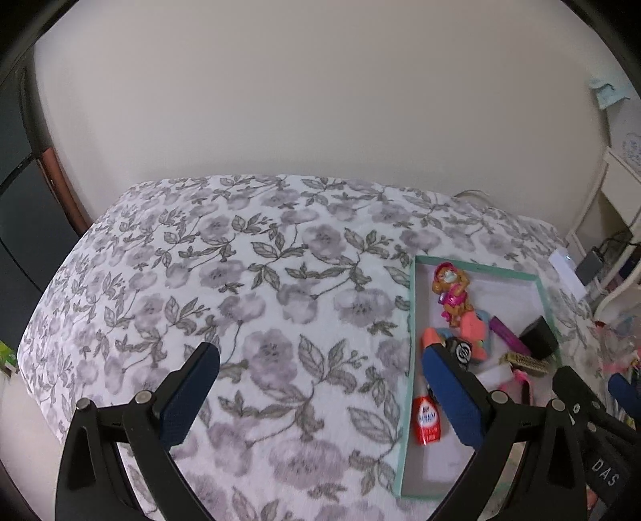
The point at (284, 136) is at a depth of 487 millimeters.
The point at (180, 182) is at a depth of 567 millimeters.
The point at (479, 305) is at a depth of 292 millimeters.
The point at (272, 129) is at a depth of 480 millimeters.
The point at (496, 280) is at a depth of 310 millimeters.
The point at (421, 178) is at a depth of 483 millimeters.
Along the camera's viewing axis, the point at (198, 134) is 512 millimeters out.
